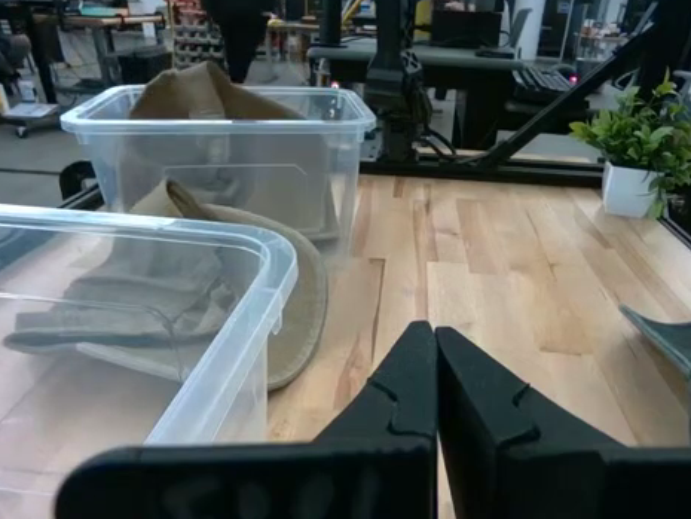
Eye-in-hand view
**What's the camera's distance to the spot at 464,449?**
Roughly 75 millimetres

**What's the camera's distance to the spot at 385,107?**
Roughly 698 millimetres

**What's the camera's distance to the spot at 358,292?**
Roughly 461 millimetres

